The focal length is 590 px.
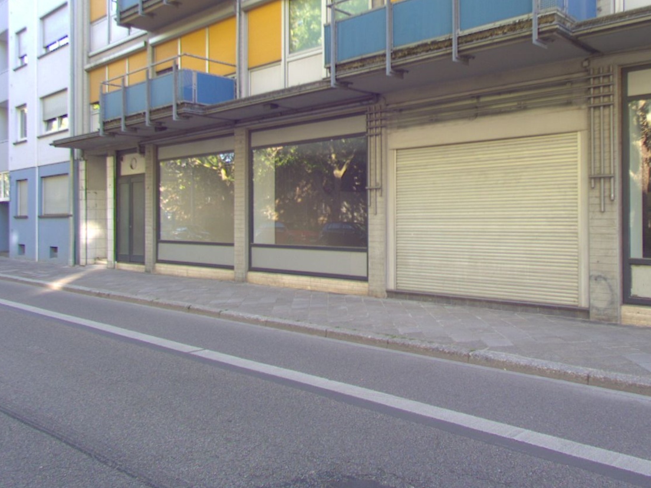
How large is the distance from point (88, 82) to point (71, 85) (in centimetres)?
54

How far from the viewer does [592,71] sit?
771 centimetres

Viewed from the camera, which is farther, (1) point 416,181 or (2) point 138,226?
(2) point 138,226

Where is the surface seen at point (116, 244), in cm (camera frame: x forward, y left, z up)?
(1763, 611, 1)

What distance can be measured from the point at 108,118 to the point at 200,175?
3.10 meters

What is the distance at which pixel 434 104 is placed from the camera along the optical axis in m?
9.70

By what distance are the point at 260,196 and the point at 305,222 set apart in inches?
260

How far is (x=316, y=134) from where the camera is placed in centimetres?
1165

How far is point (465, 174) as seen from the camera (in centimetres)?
930

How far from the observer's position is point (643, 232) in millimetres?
8012

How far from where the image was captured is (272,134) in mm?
12623

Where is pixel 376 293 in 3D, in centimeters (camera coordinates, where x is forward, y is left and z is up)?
(1055, -93, -85)

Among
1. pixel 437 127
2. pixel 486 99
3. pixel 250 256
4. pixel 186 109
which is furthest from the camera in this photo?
pixel 250 256

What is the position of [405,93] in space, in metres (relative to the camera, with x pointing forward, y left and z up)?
(9.88, -1.39, 2.51)

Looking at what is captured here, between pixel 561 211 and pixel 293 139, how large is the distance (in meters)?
5.82

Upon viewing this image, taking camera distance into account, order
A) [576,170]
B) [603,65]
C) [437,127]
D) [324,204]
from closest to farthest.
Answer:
[603,65], [576,170], [437,127], [324,204]

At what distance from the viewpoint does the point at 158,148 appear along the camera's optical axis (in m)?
15.9

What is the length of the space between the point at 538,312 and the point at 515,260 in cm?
81

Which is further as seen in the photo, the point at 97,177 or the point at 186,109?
the point at 97,177

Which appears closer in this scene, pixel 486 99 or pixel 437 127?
pixel 486 99

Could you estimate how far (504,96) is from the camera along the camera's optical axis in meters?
8.79

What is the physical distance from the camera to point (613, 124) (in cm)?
755

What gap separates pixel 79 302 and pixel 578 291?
31.1 feet
